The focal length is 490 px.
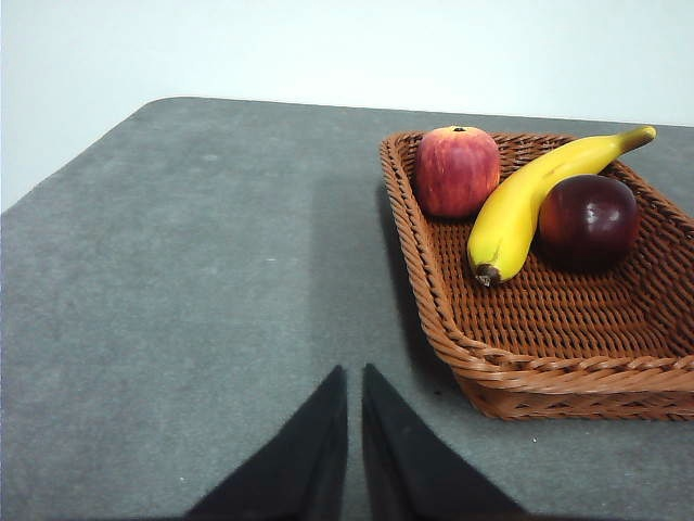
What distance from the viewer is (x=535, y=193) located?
1.189ft

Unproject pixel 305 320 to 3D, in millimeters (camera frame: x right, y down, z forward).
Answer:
(-31, 38, 311)

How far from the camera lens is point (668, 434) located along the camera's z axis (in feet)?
0.830

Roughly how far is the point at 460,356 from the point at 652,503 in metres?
0.113

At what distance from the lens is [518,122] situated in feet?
2.276

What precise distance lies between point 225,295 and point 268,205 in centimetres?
13.1

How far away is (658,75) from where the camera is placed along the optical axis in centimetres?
68.8

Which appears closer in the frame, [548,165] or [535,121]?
[548,165]

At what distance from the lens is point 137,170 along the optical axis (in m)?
0.482

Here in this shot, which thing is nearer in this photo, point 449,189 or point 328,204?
point 449,189

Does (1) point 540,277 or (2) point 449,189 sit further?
(2) point 449,189

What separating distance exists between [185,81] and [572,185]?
545 mm

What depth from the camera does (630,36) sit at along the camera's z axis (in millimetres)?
658

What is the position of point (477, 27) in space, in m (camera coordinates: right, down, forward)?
(0.161, -0.307, 0.651)

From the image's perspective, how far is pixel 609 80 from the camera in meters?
0.691

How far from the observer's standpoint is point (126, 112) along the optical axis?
2.288 feet

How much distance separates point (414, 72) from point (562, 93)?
21.3cm
